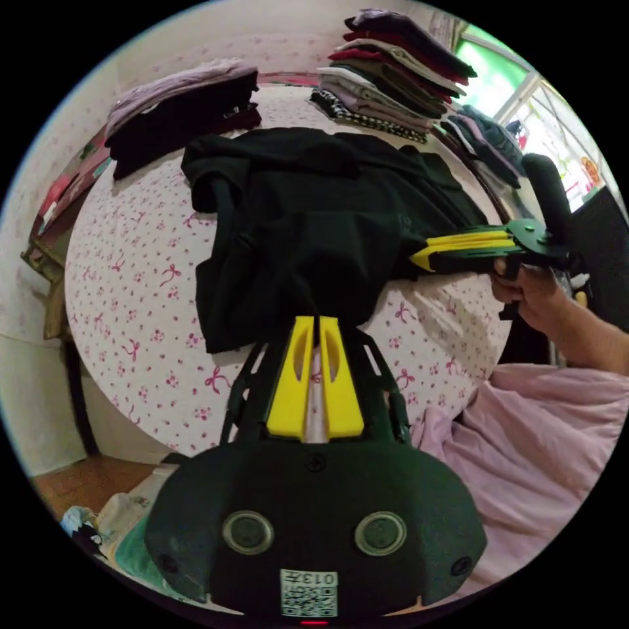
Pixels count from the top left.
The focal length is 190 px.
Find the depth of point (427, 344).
It's about 220 mm away.
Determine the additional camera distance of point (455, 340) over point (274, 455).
Close to 184 mm.
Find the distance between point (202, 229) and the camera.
The camera is 207 mm from point (202, 229).
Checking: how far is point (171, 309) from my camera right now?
Point (171, 309) sits about 178 mm away.
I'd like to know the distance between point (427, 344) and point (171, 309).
That's roughly 324 mm.
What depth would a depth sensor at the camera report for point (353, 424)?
About 61 mm from the camera.
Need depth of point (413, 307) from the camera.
I'd say 229 mm.
